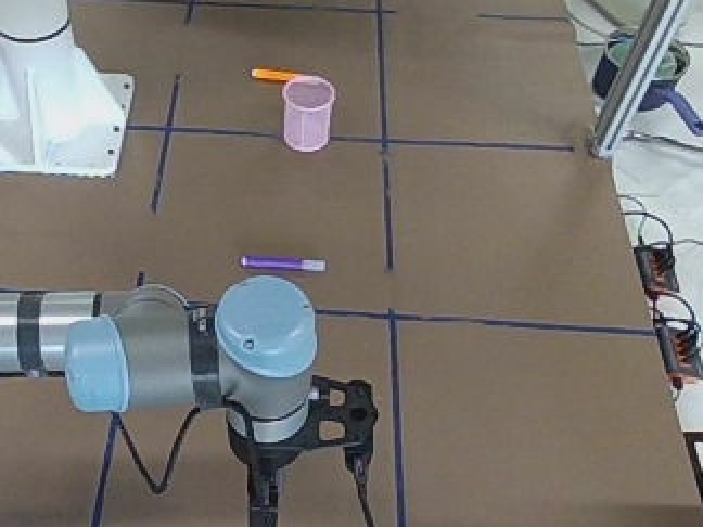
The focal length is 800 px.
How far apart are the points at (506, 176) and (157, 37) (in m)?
0.757
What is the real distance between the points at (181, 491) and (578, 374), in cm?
60.8
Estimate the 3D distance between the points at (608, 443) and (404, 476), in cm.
29.4
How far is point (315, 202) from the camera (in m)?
1.378
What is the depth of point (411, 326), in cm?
123.2
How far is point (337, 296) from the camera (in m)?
1.265
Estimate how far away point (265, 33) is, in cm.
165.6
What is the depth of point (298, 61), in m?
1.610
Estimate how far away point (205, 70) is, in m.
1.586
